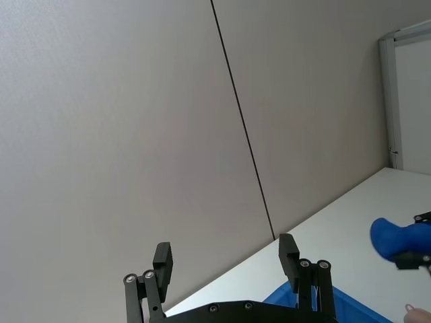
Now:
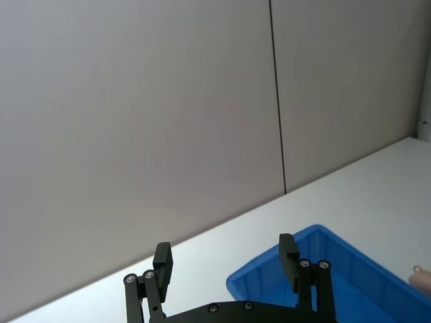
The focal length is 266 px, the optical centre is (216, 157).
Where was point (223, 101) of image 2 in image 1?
[198, 159]
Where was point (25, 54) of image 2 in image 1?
[5, 141]
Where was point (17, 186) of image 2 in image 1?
out of view
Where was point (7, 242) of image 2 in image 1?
out of view
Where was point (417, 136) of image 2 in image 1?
[392, 165]
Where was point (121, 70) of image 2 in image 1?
[97, 144]
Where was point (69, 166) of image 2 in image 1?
[49, 242]
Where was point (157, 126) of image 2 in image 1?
[136, 191]
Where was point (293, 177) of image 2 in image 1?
[280, 222]
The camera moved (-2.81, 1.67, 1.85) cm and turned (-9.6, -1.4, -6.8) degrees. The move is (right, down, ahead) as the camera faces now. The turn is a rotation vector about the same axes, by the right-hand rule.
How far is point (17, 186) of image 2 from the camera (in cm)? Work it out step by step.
In image 1: out of view, so can't triangulate
Depth by eye: about 37.5 cm
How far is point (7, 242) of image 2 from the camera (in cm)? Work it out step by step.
In image 1: out of view, so can't triangulate
Depth by eye: about 39.4 cm
